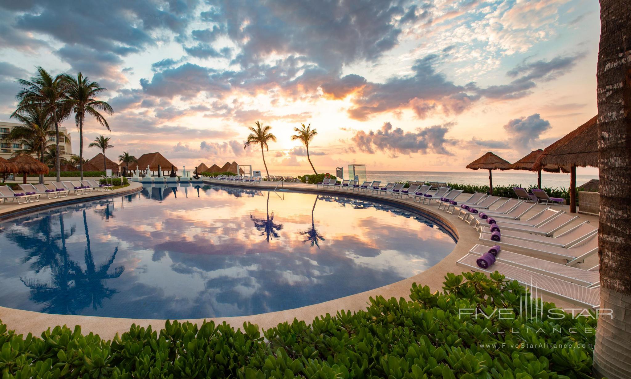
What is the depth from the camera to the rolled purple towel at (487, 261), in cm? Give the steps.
Edges: (478, 266), (493, 255)
True size across the line of sight ~ 29.1 cm
Size in pixels = sqrt((493 - 478)**2 + (266 - 255)**2) = 19 px
Focal length ~ 250 px
Depth = focal length * true size / size in pixels = 250 * 29.1 / 19 = 382.9 cm
